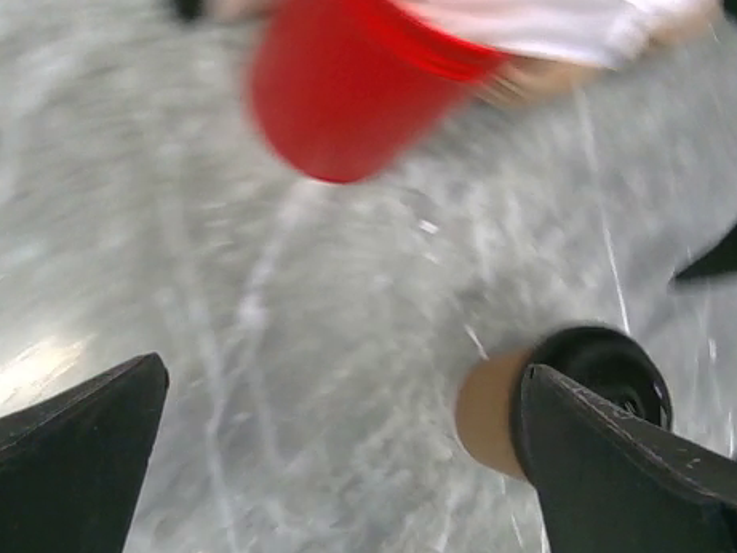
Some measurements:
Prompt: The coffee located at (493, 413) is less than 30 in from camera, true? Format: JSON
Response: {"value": true}

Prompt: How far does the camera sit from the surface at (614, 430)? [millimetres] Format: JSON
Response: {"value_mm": 99}

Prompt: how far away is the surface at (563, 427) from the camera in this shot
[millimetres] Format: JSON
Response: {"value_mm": 118}

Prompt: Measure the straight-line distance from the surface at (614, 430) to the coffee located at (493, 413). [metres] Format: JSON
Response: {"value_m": 0.216}

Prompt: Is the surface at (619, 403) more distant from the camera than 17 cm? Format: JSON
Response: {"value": true}

